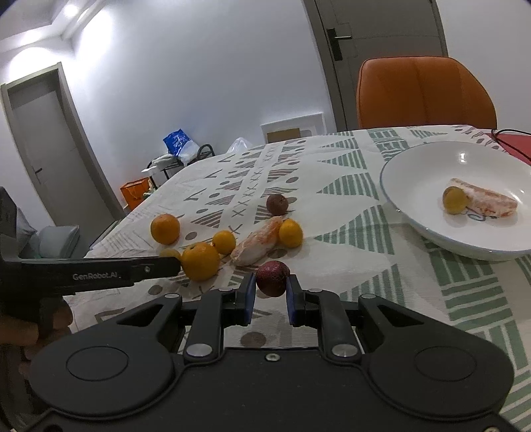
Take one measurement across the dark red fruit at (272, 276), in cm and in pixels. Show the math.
Physical size ≈ 2.1 cm
Opposite edges: (272, 261), (272, 297)
Size in the image = 297 - 261 = 36 px
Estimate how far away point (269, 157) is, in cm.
46.9
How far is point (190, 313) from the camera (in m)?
0.086
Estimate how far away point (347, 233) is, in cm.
22.9
